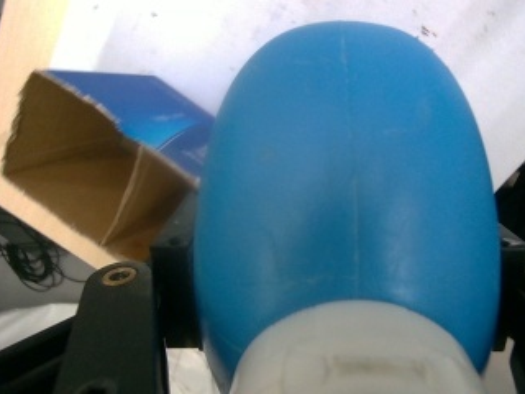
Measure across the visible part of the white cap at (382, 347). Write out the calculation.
Actual size ≈ 3.3 cm
Opposite edges: (248, 347), (460, 347)
Size in pixels = 460 − 248 = 212 px
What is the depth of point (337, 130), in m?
0.07
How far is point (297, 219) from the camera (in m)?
0.07
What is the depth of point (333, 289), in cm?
6.2
